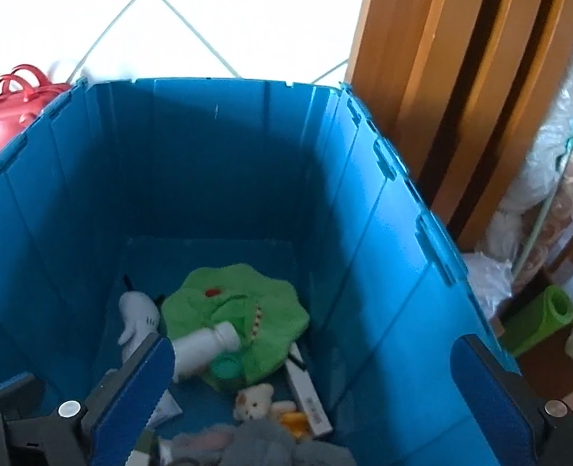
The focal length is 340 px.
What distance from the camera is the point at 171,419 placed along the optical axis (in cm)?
35.4

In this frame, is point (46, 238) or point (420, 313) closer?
point (420, 313)

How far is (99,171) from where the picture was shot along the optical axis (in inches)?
17.46

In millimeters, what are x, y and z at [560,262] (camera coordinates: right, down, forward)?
(975, 103, 906)

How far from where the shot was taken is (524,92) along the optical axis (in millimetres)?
557

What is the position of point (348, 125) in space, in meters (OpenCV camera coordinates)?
(0.073, -0.129, 0.383)

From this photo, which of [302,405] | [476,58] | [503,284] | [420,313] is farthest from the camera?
[503,284]

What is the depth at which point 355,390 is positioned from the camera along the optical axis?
296mm

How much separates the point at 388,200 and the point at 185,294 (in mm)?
344

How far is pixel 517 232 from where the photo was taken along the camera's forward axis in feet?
2.611

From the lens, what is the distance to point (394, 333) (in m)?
0.243

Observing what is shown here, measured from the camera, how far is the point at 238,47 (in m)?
0.618

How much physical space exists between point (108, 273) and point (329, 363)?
0.356m

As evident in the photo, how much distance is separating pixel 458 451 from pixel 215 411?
30.8 cm

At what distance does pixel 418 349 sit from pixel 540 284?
1071 mm

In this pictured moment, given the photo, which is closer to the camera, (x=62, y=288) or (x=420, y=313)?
(x=420, y=313)

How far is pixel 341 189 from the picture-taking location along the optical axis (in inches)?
15.24

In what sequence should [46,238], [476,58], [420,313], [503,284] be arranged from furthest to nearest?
[503,284] → [476,58] → [46,238] → [420,313]

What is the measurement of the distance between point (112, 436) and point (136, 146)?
0.478m

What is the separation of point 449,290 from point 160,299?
1.367 feet

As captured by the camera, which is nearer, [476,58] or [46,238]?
[46,238]

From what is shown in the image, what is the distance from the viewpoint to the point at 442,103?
575mm

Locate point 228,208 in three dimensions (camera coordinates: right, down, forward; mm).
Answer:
(-96, -41, 554)
